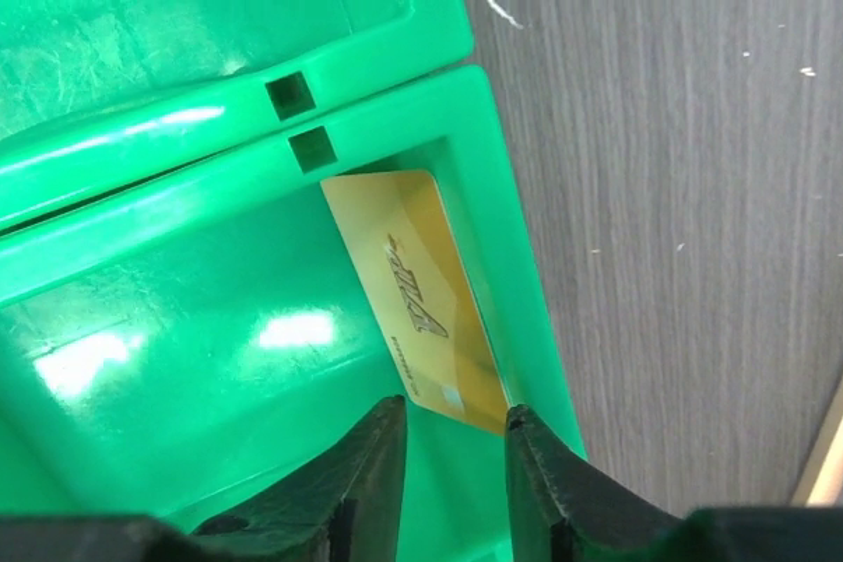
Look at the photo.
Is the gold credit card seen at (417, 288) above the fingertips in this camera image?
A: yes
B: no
A
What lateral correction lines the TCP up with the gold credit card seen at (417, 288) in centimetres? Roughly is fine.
Left 1 cm.
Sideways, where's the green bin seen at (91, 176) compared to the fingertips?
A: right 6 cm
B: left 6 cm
B
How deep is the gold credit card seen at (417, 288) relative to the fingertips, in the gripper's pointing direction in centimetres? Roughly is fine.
3 cm.
